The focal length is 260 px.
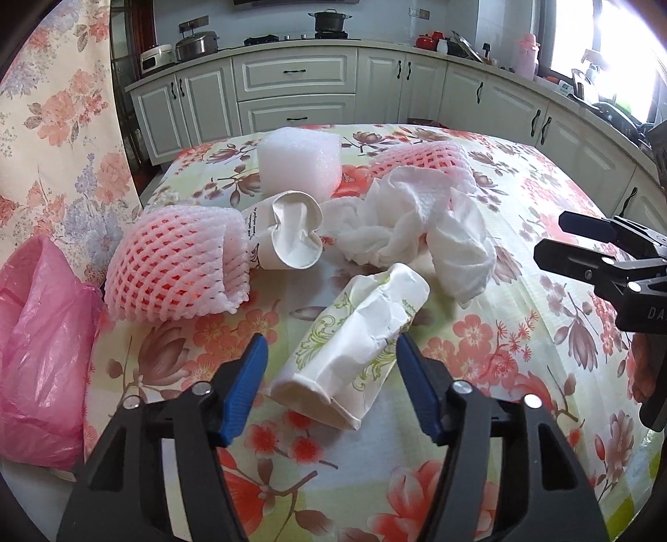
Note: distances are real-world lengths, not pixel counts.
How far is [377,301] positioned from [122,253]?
0.159 m

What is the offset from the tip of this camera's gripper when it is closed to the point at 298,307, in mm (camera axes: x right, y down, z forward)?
(-22, -12, 43)

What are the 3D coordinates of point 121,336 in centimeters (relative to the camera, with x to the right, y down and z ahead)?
(-17.0, 5.0, 15.2)

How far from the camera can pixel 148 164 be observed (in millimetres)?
1535

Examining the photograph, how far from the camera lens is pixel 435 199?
157 mm

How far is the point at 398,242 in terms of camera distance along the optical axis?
0.163m

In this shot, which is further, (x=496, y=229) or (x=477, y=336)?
(x=496, y=229)

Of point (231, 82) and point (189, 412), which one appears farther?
point (231, 82)

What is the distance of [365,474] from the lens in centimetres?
10.8

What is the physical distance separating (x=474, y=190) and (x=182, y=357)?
23.6 centimetres

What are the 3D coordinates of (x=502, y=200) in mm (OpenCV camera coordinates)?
(215, -94, 264)

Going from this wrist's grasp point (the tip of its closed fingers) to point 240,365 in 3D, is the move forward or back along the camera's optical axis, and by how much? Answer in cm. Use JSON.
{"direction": "back", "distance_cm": 4.1}

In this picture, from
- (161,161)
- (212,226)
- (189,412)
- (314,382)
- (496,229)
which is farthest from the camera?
(161,161)

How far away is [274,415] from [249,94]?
5.485 feet

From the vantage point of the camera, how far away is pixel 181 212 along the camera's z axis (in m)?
0.131

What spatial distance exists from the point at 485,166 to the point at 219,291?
0.397 metres

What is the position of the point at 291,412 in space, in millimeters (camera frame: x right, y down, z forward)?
(-23, 78, 130)

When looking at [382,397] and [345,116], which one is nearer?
[382,397]

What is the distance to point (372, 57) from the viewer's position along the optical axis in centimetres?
110.1

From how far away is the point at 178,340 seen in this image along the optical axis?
15.5cm

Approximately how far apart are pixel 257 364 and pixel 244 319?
2.78 inches

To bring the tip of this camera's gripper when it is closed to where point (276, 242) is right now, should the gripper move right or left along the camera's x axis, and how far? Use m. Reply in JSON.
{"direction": "left", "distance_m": 0.032}

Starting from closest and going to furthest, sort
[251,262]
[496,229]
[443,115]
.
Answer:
1. [251,262]
2. [496,229]
3. [443,115]

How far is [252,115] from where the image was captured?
1340 mm

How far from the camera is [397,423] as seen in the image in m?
0.126

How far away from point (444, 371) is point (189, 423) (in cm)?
8.8

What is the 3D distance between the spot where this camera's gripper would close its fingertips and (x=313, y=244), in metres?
0.072
